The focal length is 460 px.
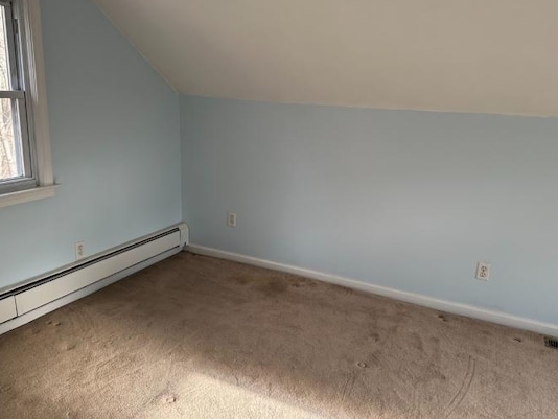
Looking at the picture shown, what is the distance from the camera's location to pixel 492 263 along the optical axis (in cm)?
293

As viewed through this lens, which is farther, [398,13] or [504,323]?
[504,323]

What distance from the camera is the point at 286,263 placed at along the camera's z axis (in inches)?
143

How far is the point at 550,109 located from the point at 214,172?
2350mm

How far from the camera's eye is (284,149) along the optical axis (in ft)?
11.2

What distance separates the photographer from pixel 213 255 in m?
3.89

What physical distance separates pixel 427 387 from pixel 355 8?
1.89m

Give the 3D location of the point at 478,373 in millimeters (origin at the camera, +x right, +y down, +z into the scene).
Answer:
(1038, 855, 2446)

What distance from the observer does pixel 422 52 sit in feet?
7.91

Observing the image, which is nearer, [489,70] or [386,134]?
[489,70]

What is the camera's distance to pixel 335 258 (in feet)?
11.2

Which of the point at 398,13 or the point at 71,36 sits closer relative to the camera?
the point at 398,13

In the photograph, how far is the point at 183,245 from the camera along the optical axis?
13.0ft

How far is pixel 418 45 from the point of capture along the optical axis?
7.76 feet

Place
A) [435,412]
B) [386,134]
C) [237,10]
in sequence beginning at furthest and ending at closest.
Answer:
[386,134] → [237,10] → [435,412]

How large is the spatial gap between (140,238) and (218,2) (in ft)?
6.10

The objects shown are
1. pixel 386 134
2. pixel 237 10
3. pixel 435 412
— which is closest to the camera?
pixel 435 412

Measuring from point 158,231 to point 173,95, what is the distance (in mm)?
1101

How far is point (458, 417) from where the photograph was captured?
6.96 ft

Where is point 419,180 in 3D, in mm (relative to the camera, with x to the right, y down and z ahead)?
(909, -190, 3011)

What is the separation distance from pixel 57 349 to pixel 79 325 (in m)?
0.25

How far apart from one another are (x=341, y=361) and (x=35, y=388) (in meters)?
1.52

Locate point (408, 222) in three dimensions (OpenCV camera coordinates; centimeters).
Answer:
(86, 8, 311)
